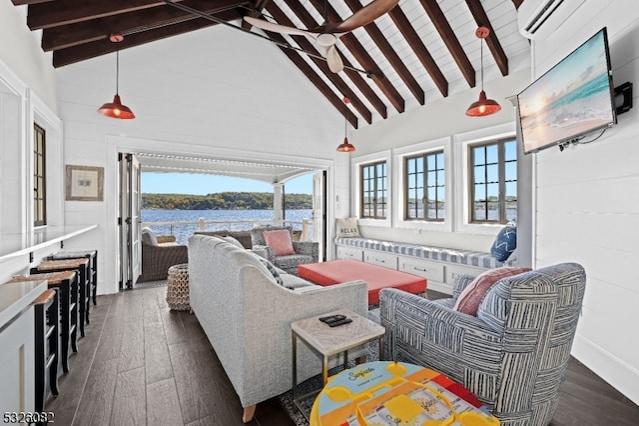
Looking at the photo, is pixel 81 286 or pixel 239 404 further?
pixel 81 286

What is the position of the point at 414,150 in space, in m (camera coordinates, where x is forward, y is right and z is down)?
(5.46, 1.70, -1.11)

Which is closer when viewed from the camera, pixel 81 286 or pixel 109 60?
pixel 81 286

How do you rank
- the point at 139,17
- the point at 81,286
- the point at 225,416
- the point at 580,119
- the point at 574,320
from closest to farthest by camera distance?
the point at 574,320, the point at 225,416, the point at 580,119, the point at 81,286, the point at 139,17

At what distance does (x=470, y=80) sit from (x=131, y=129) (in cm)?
505

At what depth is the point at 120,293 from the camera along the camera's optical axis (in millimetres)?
4352

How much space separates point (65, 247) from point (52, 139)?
4.62 ft

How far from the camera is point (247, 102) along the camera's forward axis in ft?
18.2

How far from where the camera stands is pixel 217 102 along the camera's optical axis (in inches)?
207

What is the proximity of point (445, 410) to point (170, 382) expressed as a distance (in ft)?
6.13

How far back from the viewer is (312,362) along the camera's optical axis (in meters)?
2.04

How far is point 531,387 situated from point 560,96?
2.22 meters

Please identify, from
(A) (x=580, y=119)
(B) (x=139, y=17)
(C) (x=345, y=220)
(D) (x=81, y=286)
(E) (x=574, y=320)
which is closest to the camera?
(E) (x=574, y=320)

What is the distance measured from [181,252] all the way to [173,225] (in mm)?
2604

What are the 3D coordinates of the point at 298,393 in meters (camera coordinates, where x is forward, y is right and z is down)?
(2.01, -0.14, 1.18)

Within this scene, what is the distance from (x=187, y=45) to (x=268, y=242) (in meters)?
3.49

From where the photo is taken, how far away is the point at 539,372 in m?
1.41

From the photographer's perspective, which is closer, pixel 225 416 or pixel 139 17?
pixel 225 416

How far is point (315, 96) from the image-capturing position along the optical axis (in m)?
6.43

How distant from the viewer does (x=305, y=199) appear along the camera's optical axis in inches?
639

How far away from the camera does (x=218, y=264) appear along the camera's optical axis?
2211 millimetres

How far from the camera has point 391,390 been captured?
1.23 m

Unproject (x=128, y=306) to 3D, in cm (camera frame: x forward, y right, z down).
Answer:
(377, -235, 114)
